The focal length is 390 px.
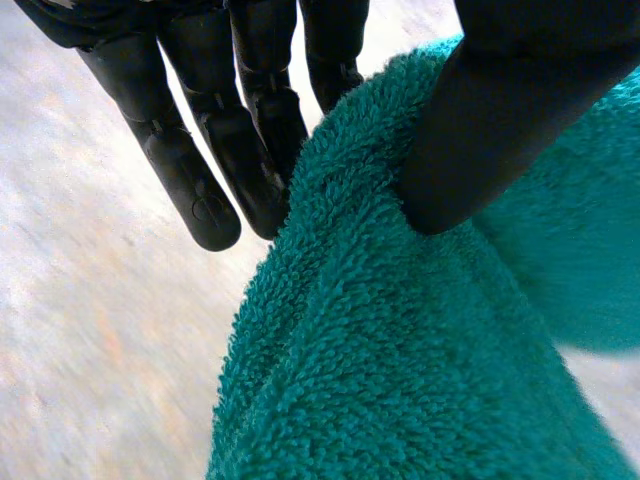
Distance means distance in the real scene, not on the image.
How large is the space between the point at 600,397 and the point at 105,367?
73.7 centimetres

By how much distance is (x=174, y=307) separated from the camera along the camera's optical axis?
614 mm

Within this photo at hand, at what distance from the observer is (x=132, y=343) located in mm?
589

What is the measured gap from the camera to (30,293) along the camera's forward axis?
24.23 inches

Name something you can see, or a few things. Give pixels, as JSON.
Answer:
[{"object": "towel", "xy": [420, 341]}]

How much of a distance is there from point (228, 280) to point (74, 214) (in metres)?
0.30

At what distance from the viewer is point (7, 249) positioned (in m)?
0.64

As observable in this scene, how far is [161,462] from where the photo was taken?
1.730ft

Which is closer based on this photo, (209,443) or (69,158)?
(209,443)

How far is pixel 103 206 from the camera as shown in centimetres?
68.3

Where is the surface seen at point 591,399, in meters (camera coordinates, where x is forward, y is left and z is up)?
(0.579, -0.403, -0.233)

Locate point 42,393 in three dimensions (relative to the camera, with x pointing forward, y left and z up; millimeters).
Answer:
(556, 398, -215)

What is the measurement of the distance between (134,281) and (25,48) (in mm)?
612

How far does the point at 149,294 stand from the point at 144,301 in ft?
0.04

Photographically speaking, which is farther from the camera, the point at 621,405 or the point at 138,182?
the point at 138,182

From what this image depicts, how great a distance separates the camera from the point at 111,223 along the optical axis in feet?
2.20

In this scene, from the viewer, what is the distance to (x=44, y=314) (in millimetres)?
602
